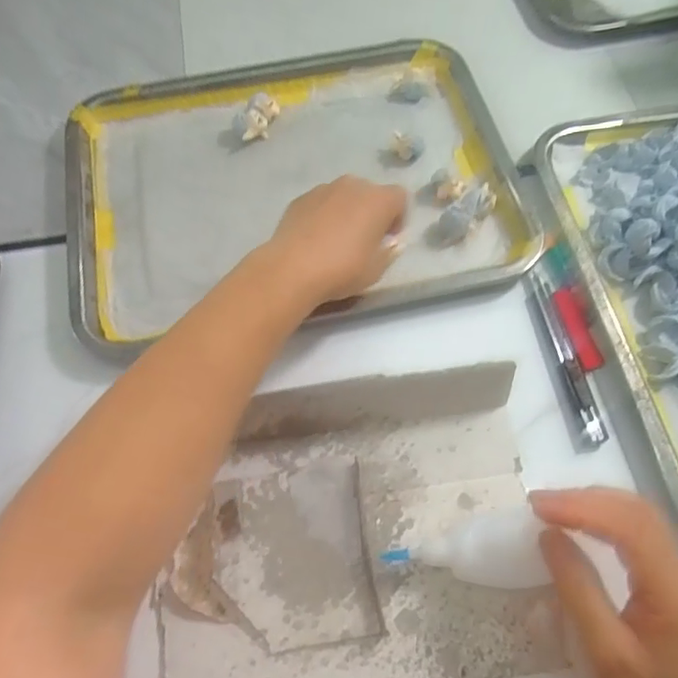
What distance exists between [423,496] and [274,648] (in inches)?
4.90

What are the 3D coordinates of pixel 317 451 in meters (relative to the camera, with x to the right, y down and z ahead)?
(-0.014, 0.074, 0.370)

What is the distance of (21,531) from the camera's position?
209 mm

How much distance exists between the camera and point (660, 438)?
355mm

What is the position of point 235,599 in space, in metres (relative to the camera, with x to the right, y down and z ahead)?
(-0.061, 0.154, 0.331)

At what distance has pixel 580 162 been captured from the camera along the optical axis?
18.16 inches

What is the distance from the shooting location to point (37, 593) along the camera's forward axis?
0.671ft

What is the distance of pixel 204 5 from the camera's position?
58.6 centimetres

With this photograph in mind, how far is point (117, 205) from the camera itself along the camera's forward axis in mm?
464

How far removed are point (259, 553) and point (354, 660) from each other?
0.081 m

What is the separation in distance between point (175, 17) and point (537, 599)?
611 millimetres

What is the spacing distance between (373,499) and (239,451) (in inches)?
3.67

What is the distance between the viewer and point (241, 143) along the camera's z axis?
0.487 meters

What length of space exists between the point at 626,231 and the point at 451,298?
5.48 inches

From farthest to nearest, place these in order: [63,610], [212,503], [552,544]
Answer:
[212,503], [552,544], [63,610]

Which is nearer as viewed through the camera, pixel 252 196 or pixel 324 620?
pixel 324 620

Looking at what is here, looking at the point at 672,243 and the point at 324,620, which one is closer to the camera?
the point at 324,620

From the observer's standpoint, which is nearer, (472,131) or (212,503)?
(212,503)

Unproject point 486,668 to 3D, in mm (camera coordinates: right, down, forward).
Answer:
(83, 186, 316)

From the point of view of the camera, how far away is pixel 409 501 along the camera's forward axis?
35.8cm

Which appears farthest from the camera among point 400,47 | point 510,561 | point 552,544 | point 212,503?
point 400,47

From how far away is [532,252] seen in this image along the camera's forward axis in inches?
16.23

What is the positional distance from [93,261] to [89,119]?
14.8 centimetres
